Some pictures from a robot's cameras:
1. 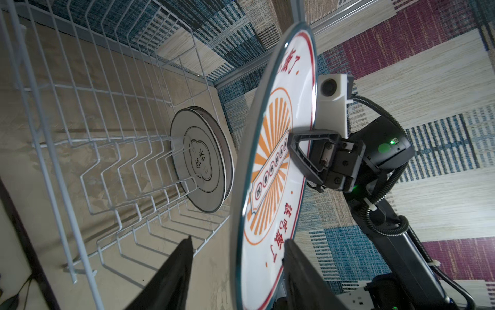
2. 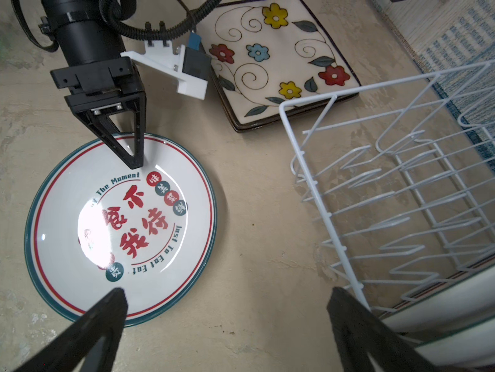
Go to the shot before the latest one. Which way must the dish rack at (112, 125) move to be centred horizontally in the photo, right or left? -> Right
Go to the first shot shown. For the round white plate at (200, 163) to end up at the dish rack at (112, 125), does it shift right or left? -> Left
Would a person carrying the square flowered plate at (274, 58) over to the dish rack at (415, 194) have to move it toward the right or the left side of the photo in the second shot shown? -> Right
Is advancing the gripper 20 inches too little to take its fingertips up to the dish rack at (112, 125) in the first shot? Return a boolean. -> False
